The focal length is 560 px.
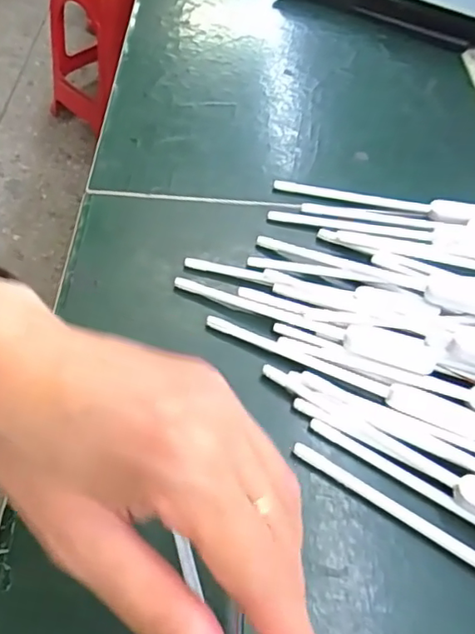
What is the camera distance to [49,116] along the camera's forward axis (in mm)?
1559

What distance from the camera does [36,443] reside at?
0.501ft

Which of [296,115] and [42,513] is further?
[296,115]

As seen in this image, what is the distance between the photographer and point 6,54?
1.714 meters

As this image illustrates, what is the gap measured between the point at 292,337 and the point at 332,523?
0.100 meters

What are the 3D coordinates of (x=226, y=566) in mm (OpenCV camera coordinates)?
(-5, 68, 158)

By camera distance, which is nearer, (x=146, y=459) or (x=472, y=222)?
(x=146, y=459)

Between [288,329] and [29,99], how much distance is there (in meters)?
1.607

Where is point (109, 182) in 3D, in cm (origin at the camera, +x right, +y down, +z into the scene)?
(-9.6, -9.7, 39.3)

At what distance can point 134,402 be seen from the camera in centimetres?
15.6

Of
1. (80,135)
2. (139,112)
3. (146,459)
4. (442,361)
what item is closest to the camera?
(146,459)

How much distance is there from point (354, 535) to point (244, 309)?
12.9 cm

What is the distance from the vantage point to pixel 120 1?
123.9 cm

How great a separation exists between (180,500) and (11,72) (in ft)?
6.247

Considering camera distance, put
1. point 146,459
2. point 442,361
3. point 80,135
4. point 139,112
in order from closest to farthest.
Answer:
point 146,459 < point 442,361 < point 139,112 < point 80,135

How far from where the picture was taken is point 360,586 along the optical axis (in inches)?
10.31

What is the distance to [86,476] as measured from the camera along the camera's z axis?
152 millimetres

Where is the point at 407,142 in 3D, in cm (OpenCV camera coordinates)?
(11.6, -12.9, 45.1)

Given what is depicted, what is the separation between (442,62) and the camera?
53.9cm

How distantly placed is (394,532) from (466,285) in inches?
5.90

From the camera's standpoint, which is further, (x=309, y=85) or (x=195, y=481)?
(x=309, y=85)

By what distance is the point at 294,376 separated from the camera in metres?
0.311

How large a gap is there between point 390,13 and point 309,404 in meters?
0.424
